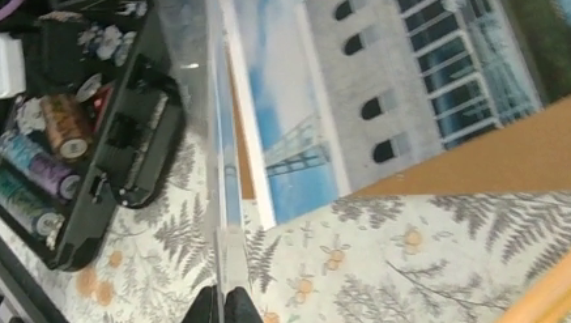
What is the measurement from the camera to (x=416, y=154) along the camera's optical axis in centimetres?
41.0

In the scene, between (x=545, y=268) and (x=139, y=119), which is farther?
(x=139, y=119)

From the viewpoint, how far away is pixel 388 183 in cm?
41.7

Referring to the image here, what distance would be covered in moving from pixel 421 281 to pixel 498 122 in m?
0.115

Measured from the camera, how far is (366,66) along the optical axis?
17.91 inches

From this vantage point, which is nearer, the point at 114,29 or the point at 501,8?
the point at 501,8

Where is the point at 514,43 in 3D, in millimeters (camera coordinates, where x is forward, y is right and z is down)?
(391, 146, -74)

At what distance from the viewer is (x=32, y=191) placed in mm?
625

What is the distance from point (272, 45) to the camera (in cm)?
52.1

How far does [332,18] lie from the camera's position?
48.7 centimetres

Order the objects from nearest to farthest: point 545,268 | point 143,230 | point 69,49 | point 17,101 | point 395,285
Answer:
point 545,268, point 395,285, point 69,49, point 143,230, point 17,101

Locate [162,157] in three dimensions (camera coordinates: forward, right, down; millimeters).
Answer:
(561, -124, -4)

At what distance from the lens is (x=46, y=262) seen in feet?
1.877

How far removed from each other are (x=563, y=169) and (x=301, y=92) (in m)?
0.213

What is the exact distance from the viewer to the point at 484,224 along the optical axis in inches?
14.76

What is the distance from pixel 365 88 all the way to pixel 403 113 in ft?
0.134

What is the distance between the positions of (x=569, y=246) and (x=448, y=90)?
0.129 metres

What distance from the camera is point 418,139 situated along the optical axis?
41.3 cm

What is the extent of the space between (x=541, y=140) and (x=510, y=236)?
0.200 feet

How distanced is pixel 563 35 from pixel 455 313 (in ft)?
0.603

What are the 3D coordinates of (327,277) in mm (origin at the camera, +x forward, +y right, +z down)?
(431, 31, 89)

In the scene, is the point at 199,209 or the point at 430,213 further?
the point at 199,209

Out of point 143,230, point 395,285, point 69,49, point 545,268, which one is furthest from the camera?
point 143,230
